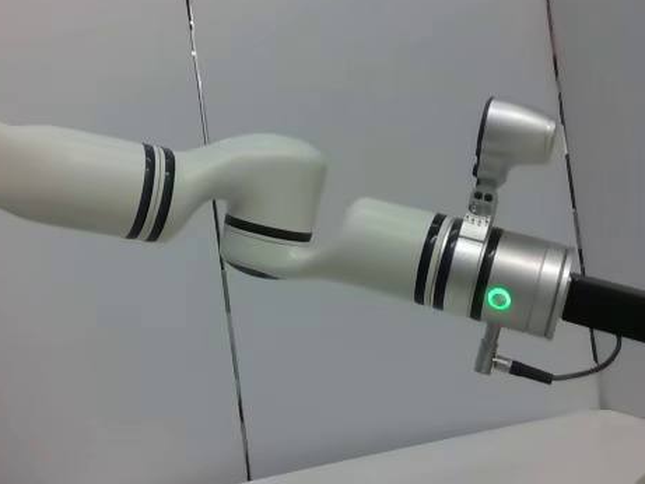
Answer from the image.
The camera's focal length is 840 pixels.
(1) Compare the depth of point column 172, row 462 and point column 72, row 143; which is closer to the camera?
A. point column 72, row 143
B. point column 172, row 462
Solution: A
(2) Is point column 284, row 207 nearer the camera than point column 295, row 424 is?
A. No
B. Yes
Solution: B
(3) What distance separates point column 172, row 462 from point column 72, row 143?
A. 47.9 cm
B. 128.1 cm
C. 209.5 cm
D. 78.4 cm
Solution: A
(4) From point column 284, row 207, how far is point column 4, row 249?
A. 41.8 cm
B. 26.0 cm
Solution: A
(5) Find the depth of point column 414, row 90.
A. 92.7 cm
B. 59.8 cm
Solution: A
(6) How far is it from point column 295, row 424 over to point column 414, row 90?
A. 64.9 cm
B. 38.3 cm
C. 22.6 cm
Solution: B
(7) Camera distance of point column 543, row 45?
A. 171.4 cm
B. 95.8 cm
Solution: B
(8) Along the viewing direction, how far away is point column 4, row 249?
A. 159.3 cm
B. 83.1 cm
Solution: B
